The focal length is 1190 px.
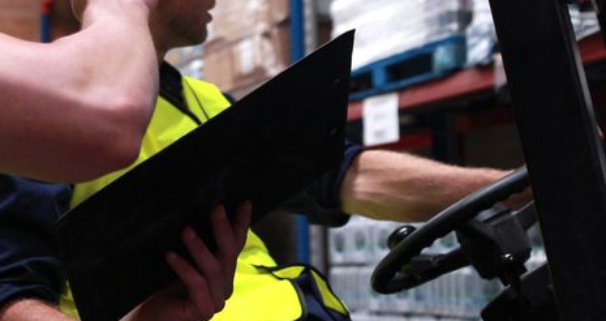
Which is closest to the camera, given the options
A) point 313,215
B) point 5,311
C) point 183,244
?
point 183,244

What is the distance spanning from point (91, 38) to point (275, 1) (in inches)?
168

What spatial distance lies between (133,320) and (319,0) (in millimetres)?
4538

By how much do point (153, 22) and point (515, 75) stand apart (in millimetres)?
1359

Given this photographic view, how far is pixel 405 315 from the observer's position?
18.0 ft

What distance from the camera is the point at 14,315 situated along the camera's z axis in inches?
78.3

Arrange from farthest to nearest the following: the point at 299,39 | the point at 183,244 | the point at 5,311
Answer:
the point at 299,39 → the point at 5,311 → the point at 183,244

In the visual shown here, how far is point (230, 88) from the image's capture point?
5.83 meters

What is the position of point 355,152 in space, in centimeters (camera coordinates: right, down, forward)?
(12, -2, 267)

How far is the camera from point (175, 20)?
8.22 ft

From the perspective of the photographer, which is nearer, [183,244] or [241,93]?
[183,244]

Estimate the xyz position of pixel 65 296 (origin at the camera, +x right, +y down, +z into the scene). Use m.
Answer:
(-0.43, 0.24, 2.13)

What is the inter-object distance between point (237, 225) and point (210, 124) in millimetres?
228

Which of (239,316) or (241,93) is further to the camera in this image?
(241,93)

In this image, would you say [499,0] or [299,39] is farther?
[299,39]

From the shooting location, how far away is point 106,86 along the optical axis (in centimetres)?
130

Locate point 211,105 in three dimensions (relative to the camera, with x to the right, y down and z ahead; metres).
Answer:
(-0.20, -0.12, 2.54)

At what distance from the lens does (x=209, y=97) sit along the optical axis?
2552 mm

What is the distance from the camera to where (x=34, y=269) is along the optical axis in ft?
6.75

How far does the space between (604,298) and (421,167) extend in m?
1.34

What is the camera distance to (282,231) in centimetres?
249

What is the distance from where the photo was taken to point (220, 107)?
8.34 feet

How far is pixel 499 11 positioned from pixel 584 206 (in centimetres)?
23
